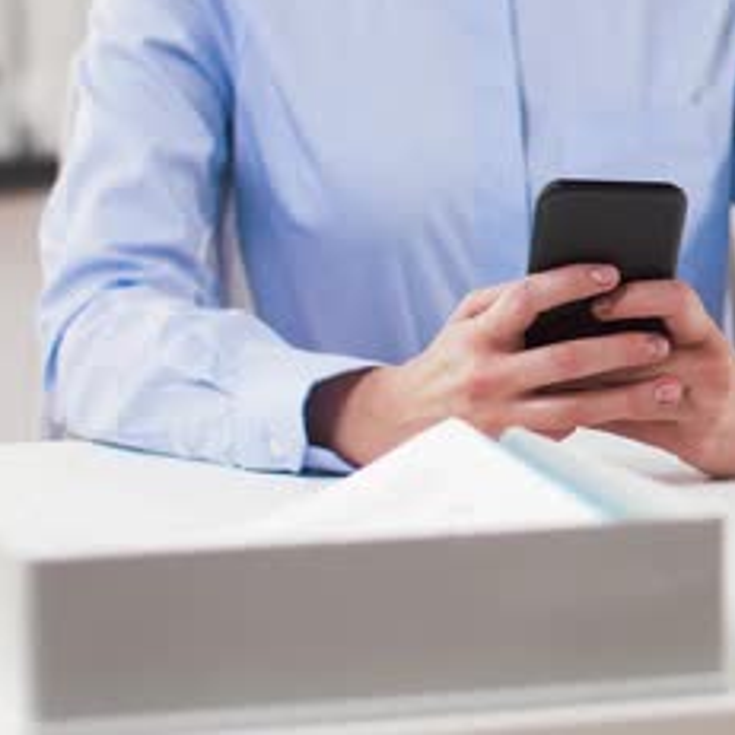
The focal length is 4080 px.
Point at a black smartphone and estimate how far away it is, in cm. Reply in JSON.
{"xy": [602, 240], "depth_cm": 204.3}
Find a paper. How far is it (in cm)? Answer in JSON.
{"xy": [431, 497], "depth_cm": 182.5}
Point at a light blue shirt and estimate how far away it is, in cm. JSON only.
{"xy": [453, 119], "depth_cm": 256.3}
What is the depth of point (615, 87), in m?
2.608
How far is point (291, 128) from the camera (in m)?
2.536
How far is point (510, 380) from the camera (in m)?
2.094
